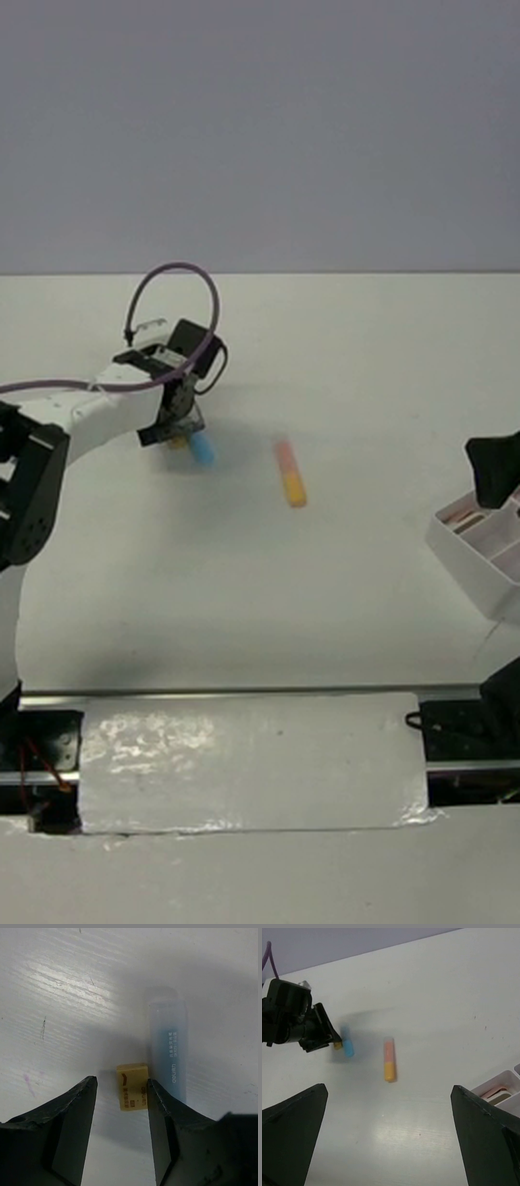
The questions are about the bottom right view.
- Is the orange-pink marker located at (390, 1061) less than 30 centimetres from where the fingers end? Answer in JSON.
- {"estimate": false}
